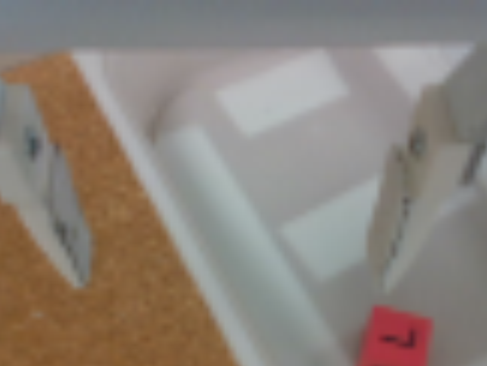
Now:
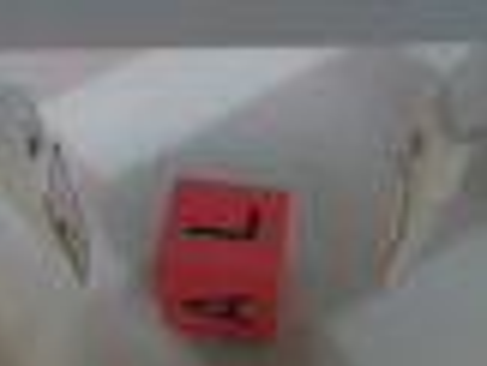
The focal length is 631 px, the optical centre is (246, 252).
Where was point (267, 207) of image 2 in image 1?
[419, 329]
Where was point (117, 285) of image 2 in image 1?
[328, 346]
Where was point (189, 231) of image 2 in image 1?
[379, 339]
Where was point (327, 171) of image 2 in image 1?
[443, 289]
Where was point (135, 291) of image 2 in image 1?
[338, 351]
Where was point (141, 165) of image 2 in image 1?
[338, 273]
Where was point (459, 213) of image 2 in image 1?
out of view
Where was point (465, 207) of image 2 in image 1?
out of view
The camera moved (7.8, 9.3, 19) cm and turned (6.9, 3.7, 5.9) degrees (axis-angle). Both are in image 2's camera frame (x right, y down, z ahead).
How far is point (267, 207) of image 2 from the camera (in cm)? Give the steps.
In image 1: (419, 329)
Lens distortion: small
With the camera's turn undone = (419, 329) rotated by (-6.9, -3.7, -5.9) degrees = (390, 389)
Parallax in y = 389 - 207 = 182 px
Pixels from centre = 389 - 252 = 137 px
Depth = (focal length * move down - pixels from centre * move ahead) / parallax = (631 * 9.3 - 137 * 19) / 182 = (5868.3 - 2603) / 182 = 3265.3 / 182 = 17.9 cm
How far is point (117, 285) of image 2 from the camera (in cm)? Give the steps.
In image 1: (328, 346)
Lens distortion: small
With the camera's turn undone = (328, 346) rotated by (-6.9, -3.7, -5.9) degrees = (302, 417)
Parallax in x = 302 - 117 = 185 px
Pixels from centre = 302 - 246 = 56 px
Depth = (focal length * move right - pixels from centre * move ahead) / parallax = (631 * 7.8 - 56 * 19) / 185 = (4921.8 - 1064) / 185 = 3857.8 / 185 = 20.9 cm
